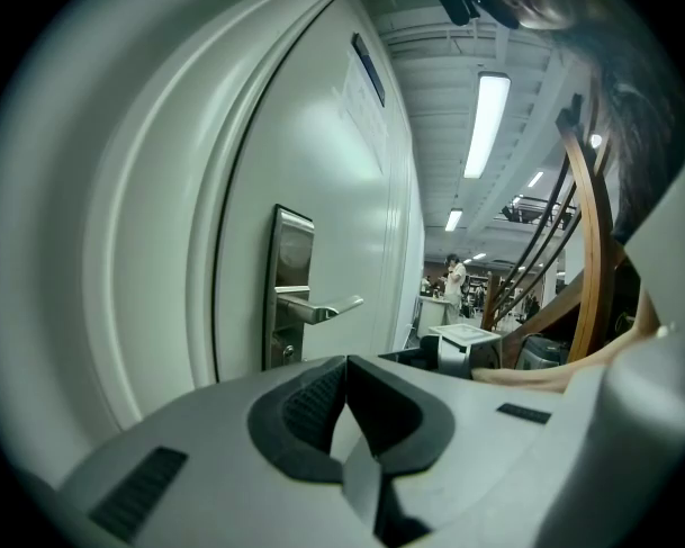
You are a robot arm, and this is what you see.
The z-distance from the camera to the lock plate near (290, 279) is 0.22 m.
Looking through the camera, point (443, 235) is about 3.66 m away.
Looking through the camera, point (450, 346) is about 0.14 m away.
